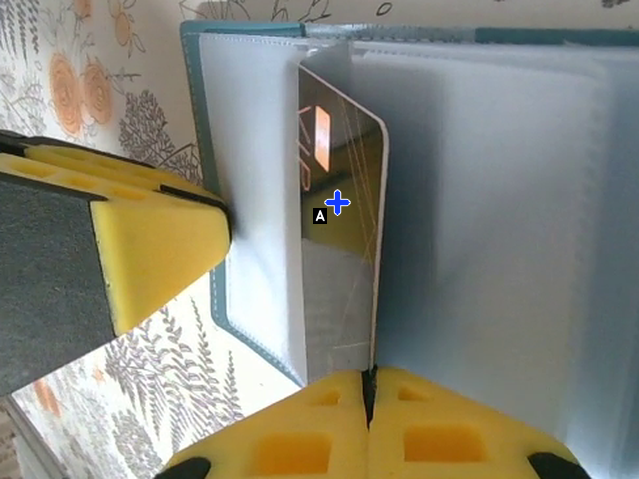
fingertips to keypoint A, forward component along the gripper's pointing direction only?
2.9 cm.
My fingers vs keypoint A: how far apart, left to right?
0.6 cm left.
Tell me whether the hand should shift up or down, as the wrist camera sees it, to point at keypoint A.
Up.
